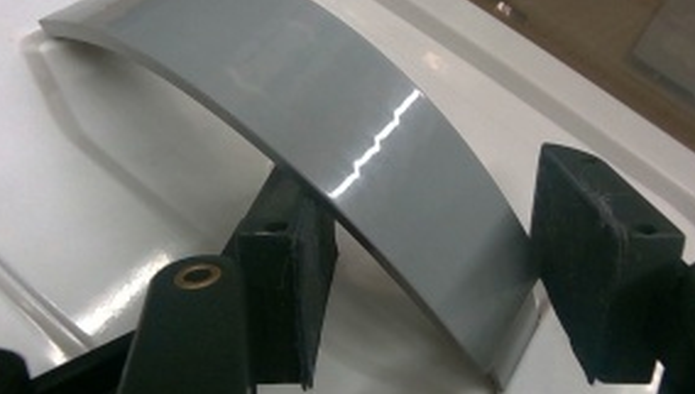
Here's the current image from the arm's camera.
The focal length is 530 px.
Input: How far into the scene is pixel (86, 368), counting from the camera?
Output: 6.9 cm.
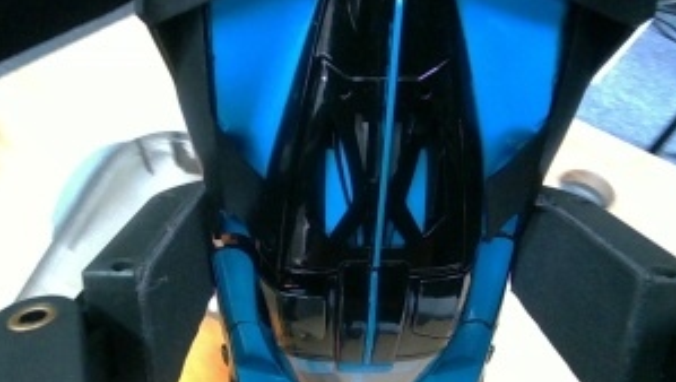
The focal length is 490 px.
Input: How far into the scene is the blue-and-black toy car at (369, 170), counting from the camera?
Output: 8.0 cm.
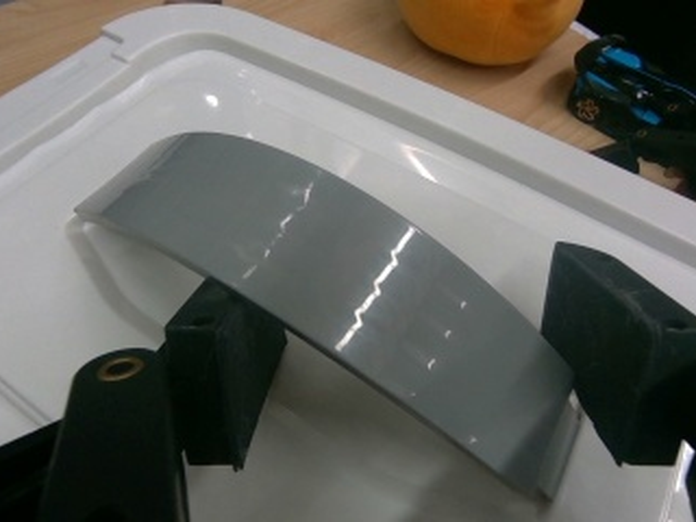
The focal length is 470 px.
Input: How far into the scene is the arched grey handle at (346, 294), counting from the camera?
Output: 7.9 cm.
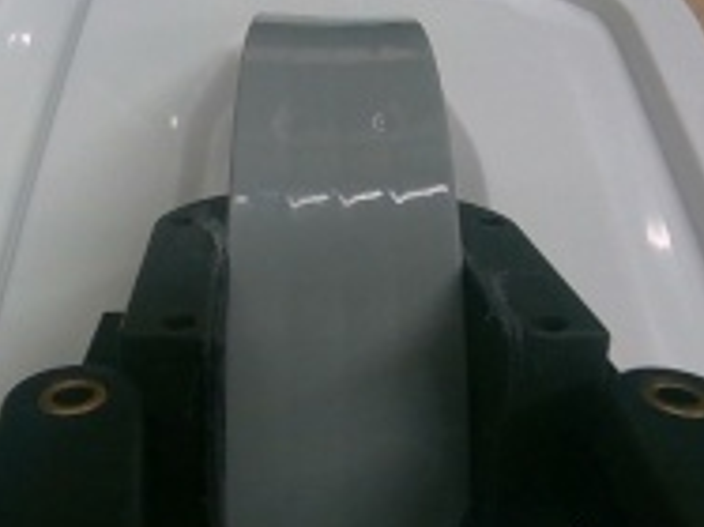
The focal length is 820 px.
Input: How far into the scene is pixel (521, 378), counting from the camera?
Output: 8.0 cm.
